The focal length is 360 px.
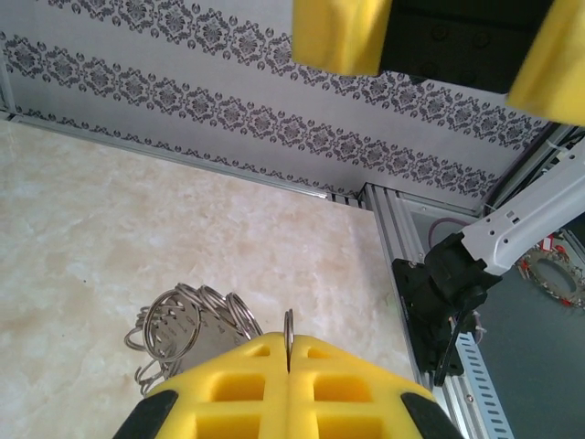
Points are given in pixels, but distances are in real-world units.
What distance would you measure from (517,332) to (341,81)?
52.6 centimetres

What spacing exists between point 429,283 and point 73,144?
61.3cm

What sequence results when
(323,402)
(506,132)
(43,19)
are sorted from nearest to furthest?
1. (323,402)
2. (43,19)
3. (506,132)

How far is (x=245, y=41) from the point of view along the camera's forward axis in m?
0.59

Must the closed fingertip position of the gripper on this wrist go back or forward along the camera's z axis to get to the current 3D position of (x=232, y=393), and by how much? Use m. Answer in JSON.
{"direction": "back", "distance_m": 0.020}

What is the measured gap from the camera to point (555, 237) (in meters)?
0.86

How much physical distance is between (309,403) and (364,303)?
51.1 centimetres

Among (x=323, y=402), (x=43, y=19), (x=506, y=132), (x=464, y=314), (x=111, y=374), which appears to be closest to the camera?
(x=323, y=402)

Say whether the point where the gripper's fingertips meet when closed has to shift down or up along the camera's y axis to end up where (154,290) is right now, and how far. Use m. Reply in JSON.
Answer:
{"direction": "down", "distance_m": 0.053}

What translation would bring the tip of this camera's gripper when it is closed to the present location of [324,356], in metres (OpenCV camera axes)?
(0.008, -0.005, -0.014)

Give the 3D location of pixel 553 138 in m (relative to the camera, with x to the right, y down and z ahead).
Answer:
(0.511, -0.161, 0.680)

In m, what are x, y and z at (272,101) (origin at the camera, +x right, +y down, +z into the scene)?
(-0.025, -0.223, 0.661)

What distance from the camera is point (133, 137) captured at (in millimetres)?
715

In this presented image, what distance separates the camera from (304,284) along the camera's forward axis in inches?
21.27

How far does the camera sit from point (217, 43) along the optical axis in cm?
59.1

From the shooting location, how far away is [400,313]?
0.56 meters

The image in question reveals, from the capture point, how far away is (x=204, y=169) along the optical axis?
0.70 metres

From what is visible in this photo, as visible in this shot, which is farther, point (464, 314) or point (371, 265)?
point (371, 265)

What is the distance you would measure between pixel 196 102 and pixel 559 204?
57.8 cm

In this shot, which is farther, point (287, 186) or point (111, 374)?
point (287, 186)

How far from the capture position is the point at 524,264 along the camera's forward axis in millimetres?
741

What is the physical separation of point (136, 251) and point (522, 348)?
0.62m

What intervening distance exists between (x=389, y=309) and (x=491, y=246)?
183 mm

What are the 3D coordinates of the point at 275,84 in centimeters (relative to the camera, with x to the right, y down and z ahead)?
(-1.9, -24.5, 63.9)

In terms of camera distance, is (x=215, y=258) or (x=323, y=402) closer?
(x=323, y=402)

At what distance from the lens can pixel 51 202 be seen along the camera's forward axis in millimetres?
505

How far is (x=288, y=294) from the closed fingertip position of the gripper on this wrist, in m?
0.43
